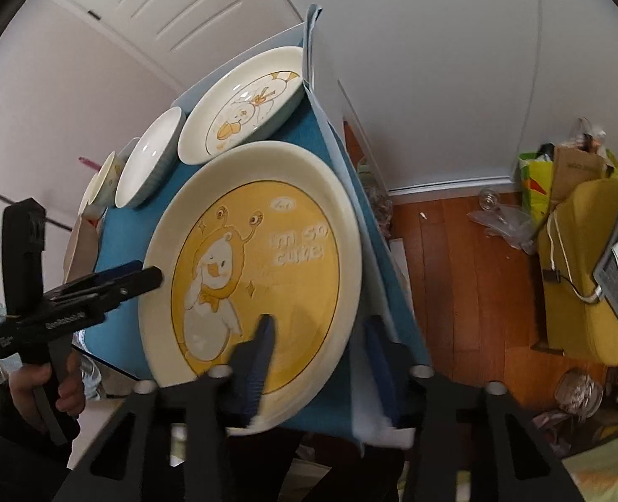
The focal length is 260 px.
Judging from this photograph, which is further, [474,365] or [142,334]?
[474,365]

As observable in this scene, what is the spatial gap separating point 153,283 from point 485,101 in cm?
74.7

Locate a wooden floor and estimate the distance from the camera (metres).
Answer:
(465, 273), 0.801 metres

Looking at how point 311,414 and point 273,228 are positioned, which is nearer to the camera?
point 311,414

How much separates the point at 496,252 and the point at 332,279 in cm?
90.2

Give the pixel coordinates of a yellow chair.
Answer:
(582, 265)

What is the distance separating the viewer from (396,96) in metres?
0.527

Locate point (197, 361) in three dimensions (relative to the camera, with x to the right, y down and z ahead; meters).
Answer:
(-0.091, 0.088, 0.181)

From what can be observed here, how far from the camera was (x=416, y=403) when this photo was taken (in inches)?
2.57

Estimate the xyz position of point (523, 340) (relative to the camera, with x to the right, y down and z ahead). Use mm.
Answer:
(744, 308, 625)

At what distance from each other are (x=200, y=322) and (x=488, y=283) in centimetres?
91.4

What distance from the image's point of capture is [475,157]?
680mm

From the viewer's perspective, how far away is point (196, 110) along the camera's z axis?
284 mm

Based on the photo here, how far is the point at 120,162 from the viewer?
38.6 cm

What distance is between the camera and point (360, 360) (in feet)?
0.440

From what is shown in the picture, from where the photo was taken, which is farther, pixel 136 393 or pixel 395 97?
pixel 395 97

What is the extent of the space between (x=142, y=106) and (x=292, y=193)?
4.533ft

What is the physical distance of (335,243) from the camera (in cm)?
15.1

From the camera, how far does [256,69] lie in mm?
264
